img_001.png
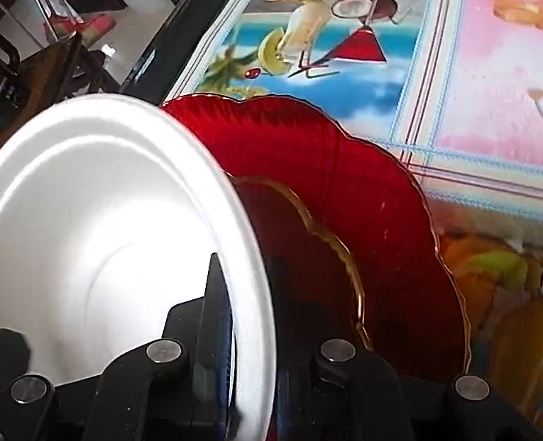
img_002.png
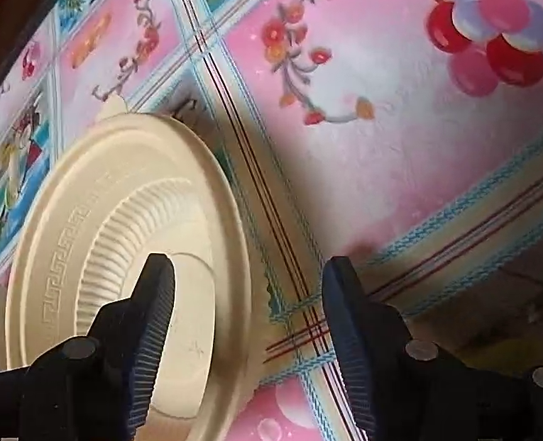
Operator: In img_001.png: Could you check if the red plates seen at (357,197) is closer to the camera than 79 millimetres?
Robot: No.
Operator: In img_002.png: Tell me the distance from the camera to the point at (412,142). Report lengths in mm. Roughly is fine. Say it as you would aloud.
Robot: One hundred twenty-nine millimetres.
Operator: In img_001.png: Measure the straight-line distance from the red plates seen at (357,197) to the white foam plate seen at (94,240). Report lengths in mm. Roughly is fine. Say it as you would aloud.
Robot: Ninety-two millimetres.
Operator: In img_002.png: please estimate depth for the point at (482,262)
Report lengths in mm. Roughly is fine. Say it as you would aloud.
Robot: One hundred ten millimetres.
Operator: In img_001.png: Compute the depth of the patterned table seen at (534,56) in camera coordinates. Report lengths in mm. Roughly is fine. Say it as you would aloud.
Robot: One hundred seventy-two millimetres.
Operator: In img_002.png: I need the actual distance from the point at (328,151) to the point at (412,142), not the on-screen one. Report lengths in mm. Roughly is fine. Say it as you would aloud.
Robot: Thirty millimetres.
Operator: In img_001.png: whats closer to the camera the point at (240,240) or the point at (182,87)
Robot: The point at (240,240).
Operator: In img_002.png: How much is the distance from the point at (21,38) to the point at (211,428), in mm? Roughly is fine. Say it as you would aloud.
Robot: Four hundred eighty-eight millimetres.
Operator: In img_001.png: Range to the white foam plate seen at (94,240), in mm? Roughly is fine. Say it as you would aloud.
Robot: One hundred forty-eight millimetres.
